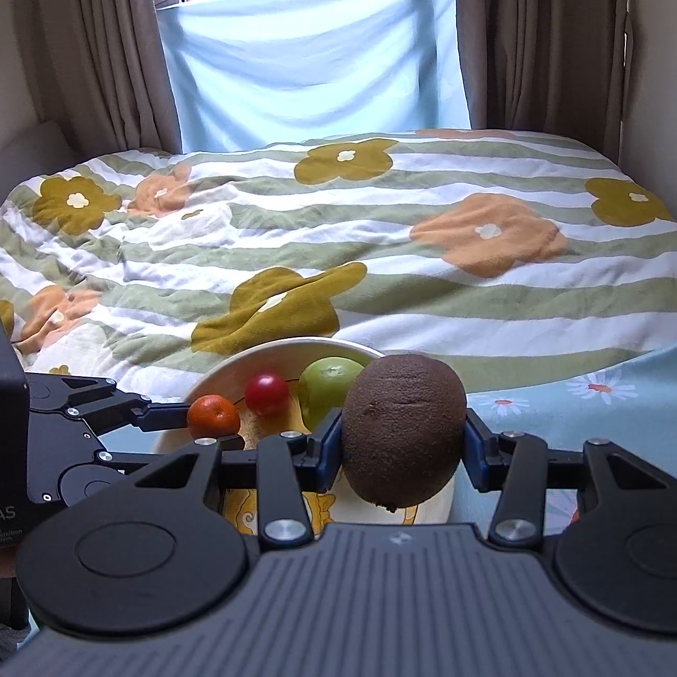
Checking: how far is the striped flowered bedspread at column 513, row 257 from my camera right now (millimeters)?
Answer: 652 mm.
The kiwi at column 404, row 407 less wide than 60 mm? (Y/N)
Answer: Y.
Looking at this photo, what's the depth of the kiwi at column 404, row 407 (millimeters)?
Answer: It's 117 mm away.
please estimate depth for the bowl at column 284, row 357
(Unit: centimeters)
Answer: Maybe 28 cm.
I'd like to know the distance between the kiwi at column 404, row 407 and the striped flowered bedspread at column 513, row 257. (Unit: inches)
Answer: It's about 23 in.
